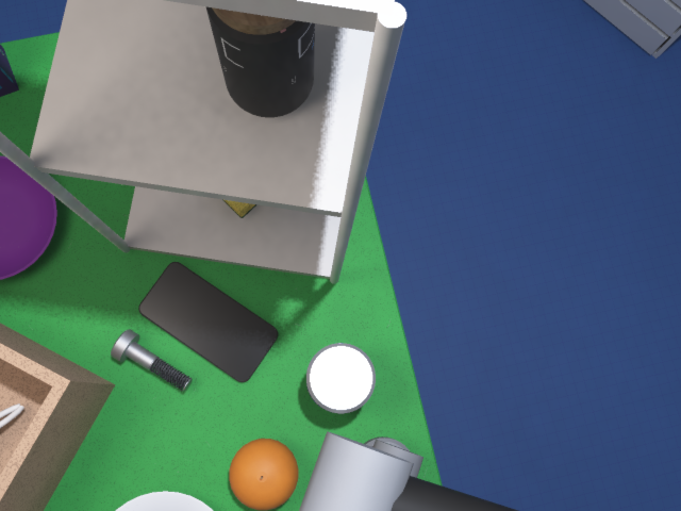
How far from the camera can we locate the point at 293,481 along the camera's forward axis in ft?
2.656

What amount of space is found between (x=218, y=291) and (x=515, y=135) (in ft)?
4.087

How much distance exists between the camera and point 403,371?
892 mm

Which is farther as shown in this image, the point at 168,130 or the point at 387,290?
the point at 387,290

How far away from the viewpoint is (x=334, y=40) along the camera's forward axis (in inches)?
24.40

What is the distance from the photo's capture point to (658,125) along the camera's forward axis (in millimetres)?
1946

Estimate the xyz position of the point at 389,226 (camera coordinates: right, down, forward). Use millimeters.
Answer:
(125, -74, 1861)

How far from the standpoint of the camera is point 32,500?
30.80 inches

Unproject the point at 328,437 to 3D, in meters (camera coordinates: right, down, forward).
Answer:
(-0.007, 0.106, 0.430)

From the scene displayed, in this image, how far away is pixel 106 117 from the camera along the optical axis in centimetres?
59.8

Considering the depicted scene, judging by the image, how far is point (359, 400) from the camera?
77.5cm

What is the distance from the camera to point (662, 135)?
1.941 meters

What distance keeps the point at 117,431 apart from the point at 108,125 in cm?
41.8

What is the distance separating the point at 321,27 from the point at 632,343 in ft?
4.837

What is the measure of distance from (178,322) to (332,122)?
386 millimetres

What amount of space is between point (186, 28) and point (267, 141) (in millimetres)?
121

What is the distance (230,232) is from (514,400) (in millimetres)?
1116

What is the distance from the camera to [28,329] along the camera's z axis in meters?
0.882

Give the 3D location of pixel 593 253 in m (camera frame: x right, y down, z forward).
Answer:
(0.640, -0.004, 1.870)
